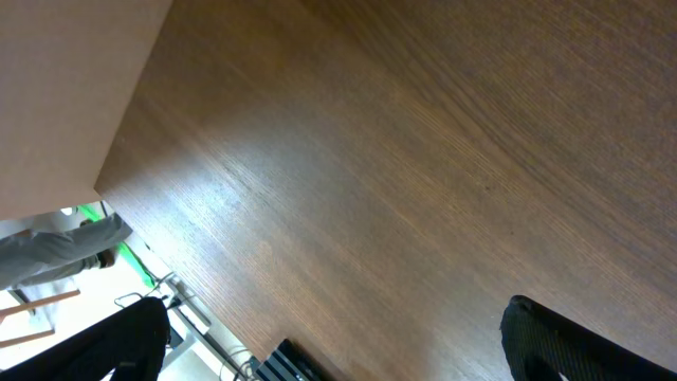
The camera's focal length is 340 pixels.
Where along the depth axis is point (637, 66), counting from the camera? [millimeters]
Roughly 261 mm.
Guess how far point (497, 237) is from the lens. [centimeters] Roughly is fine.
Roughly 32 cm.
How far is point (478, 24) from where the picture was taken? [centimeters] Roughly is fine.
Roughly 29 cm.
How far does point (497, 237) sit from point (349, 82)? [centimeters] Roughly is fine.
Roughly 21 cm.
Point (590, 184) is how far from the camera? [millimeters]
Roughly 286 mm.
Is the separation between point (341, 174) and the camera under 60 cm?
Yes.
